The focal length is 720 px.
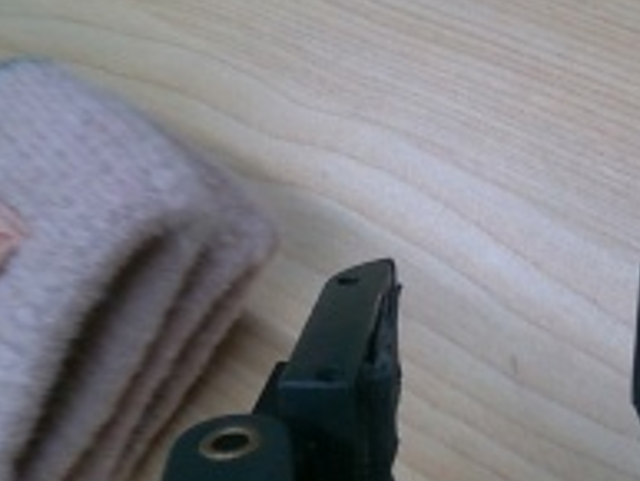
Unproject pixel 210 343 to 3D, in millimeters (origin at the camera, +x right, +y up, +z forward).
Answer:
(-24, -23, 170)

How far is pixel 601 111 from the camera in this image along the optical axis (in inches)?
7.24

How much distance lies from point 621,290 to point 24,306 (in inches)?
4.82

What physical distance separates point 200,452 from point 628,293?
12.0 centimetres

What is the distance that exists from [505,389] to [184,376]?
0.236 ft

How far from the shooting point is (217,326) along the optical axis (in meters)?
0.169

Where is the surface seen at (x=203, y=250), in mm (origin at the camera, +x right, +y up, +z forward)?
(-22, -2, 153)

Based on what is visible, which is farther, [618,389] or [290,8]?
[290,8]

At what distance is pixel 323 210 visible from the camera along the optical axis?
196 mm

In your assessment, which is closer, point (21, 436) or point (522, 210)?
point (21, 436)

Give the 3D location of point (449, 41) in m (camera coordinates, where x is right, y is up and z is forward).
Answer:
(0.039, 0.059, 0.213)

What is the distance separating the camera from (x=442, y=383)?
6.37 inches

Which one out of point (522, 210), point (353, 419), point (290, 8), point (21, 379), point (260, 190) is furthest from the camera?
point (290, 8)

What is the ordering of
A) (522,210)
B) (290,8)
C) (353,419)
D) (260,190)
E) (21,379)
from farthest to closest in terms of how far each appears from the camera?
(290,8) → (260,190) → (522,210) → (21,379) → (353,419)

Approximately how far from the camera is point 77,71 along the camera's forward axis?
255 mm

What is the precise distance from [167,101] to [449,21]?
0.090 meters

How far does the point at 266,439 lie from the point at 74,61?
21.7cm

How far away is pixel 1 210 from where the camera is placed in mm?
145

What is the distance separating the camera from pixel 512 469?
147 mm

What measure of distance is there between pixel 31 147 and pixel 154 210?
0.092ft

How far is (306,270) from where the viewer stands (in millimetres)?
189

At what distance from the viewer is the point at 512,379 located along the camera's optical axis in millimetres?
157

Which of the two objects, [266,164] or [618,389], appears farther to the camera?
[266,164]
